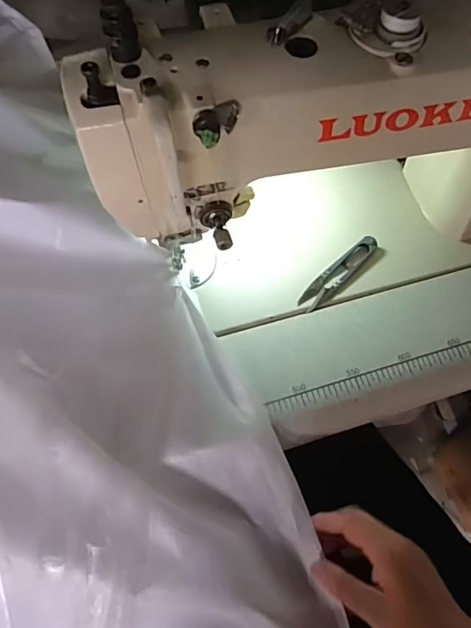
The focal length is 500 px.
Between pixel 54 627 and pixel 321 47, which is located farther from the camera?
pixel 54 627

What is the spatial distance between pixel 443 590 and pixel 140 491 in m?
0.25

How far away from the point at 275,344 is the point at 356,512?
15.8cm

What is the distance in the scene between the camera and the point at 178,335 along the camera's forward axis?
45.9cm

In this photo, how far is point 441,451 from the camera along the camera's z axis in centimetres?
113.6

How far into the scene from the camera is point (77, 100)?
299 millimetres

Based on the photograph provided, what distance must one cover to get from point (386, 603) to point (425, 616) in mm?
32

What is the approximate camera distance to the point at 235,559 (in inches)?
16.83

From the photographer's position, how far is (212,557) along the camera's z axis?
0.42m

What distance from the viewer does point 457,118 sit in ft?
1.09

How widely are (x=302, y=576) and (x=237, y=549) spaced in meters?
0.06

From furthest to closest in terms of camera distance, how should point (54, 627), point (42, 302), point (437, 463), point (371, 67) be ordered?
1. point (437, 463)
2. point (42, 302)
3. point (54, 627)
4. point (371, 67)

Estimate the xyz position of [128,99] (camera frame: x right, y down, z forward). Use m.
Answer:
(-0.061, -0.126, 0.296)

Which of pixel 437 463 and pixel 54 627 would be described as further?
pixel 437 463

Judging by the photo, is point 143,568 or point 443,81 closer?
point 443,81

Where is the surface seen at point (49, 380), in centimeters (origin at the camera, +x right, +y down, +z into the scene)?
(-14.3, 5.1, 42.0)

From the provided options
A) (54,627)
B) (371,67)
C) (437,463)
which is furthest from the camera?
(437,463)

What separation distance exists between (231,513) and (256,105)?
12.71 inches

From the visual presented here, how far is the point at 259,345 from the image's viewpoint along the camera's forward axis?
45.9 cm

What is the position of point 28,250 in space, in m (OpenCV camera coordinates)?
(-0.167, -0.053, 0.433)

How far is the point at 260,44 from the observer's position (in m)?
0.31

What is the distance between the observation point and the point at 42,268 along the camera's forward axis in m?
0.44

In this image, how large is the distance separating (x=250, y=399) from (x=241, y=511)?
0.09 m
